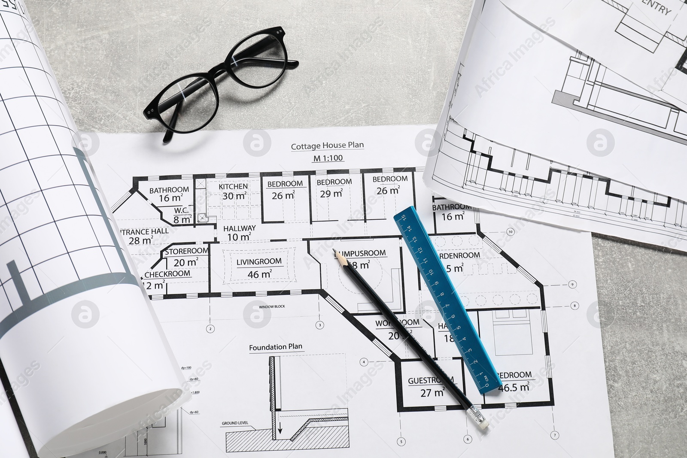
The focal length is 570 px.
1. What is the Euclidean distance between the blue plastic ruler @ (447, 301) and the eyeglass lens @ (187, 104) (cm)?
Close to 26.8 centimetres.
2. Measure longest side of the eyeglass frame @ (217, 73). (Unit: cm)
I'd put the eyeglass frame @ (217, 73) at 13.0 centimetres.
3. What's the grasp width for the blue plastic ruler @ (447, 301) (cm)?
About 1.8 centimetres across.
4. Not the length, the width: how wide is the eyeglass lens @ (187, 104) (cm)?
5.0 centimetres
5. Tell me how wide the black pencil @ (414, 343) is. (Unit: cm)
0.6 centimetres, roughly.
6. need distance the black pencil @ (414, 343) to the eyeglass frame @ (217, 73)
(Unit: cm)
Looks like 27.3 centimetres.
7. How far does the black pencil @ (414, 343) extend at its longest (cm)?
I make the black pencil @ (414, 343) about 18.3 centimetres.
